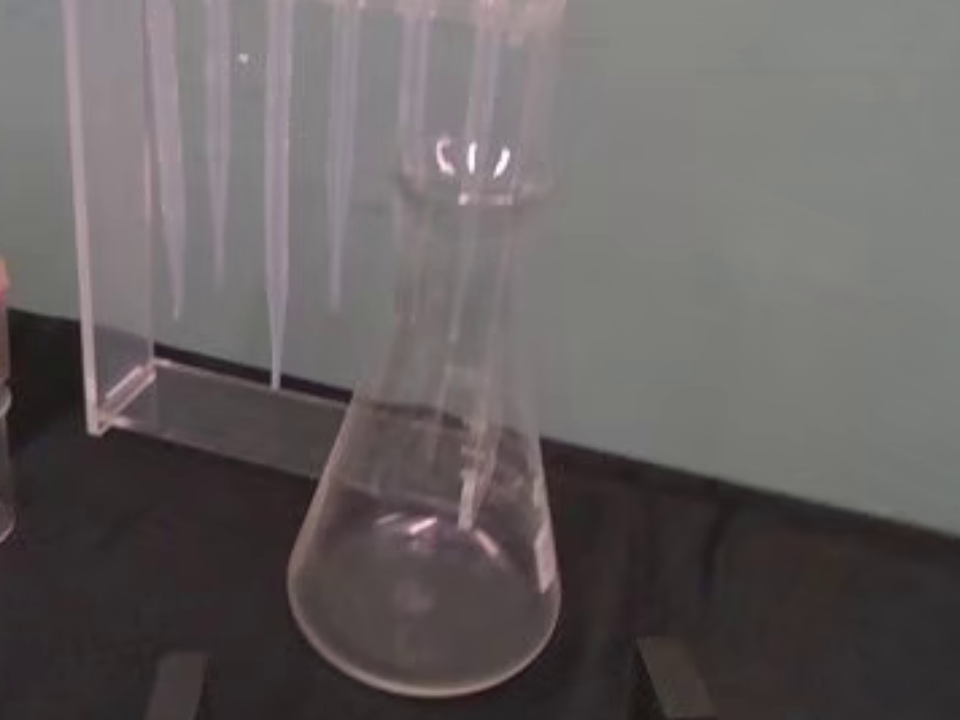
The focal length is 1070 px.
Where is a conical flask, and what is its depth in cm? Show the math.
Pixel: (424, 586)
Edge pixels: (424, 152), (424, 694)
Apparent span = 694 - 152 = 542 px
Actual span ≈ 15.6 cm
Depth = focal length × actual span / apparent span = 1070 × 15.6 / 542 = 30.8 cm
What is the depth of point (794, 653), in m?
0.336
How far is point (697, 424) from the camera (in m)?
0.686
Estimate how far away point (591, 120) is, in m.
0.631
